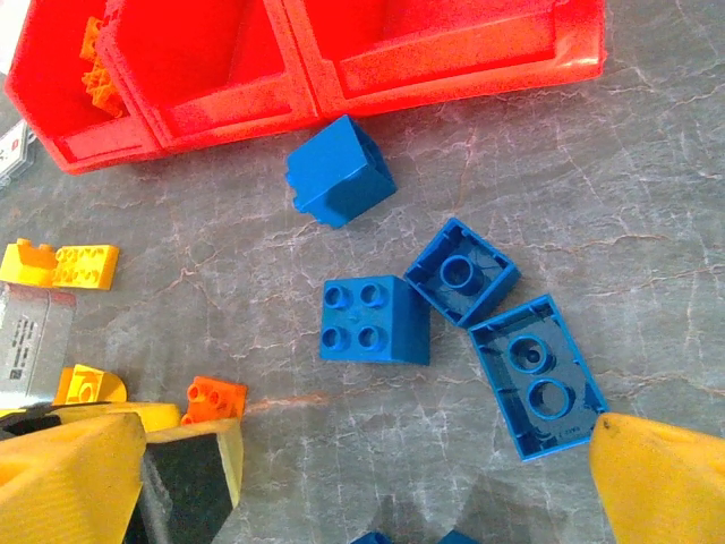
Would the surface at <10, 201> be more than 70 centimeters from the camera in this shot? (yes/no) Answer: No
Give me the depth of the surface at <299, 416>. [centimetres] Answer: 21.7 centimeters
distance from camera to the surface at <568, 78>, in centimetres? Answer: 16.3 centimeters
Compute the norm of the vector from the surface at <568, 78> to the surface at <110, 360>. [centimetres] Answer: 31.4 centimeters
